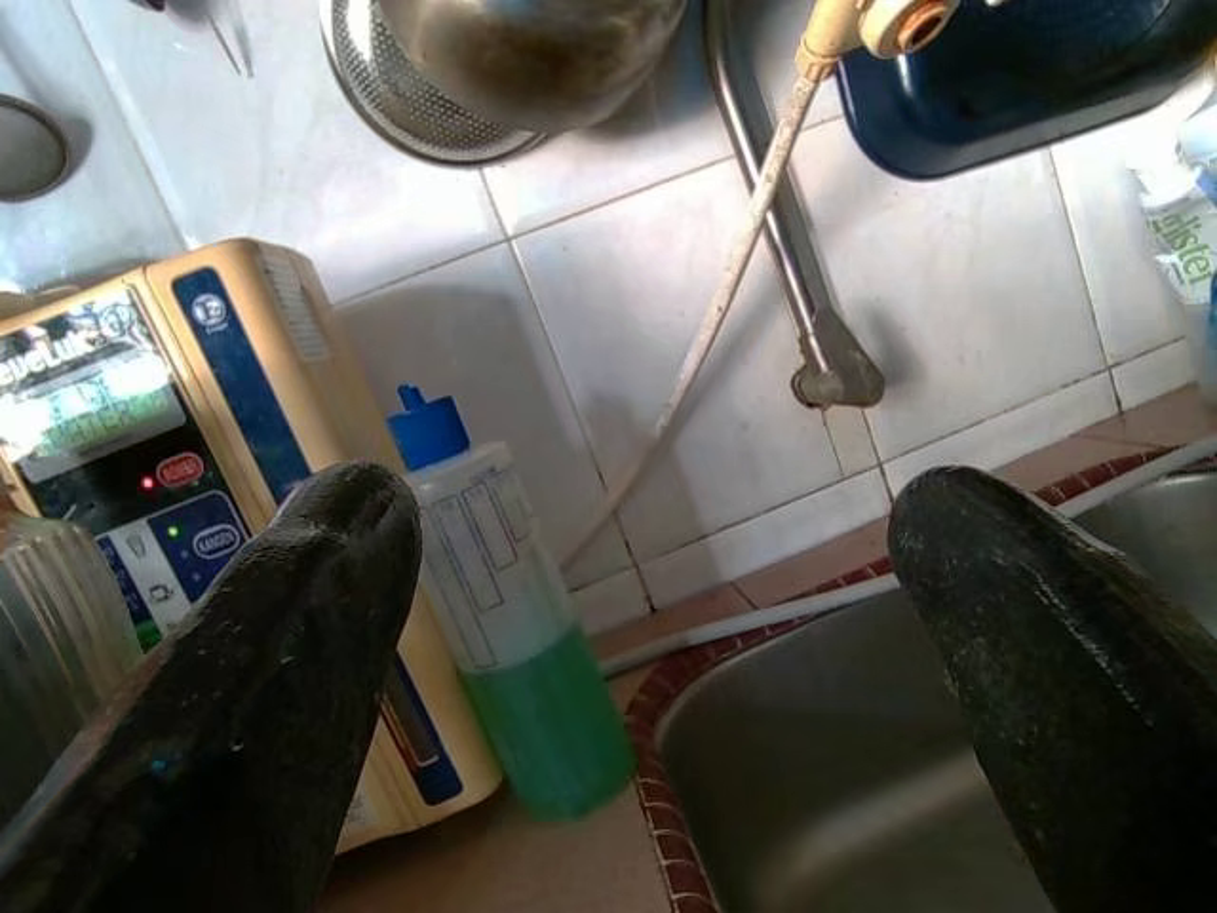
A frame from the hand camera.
Estimate the green soap bottle's real width, not how big it looks in the image. Answer in metres. Answer: About 0.058 meters.
Actual length of the green soap bottle, please. Answer in metres. Answer: Approximately 0.214 meters.
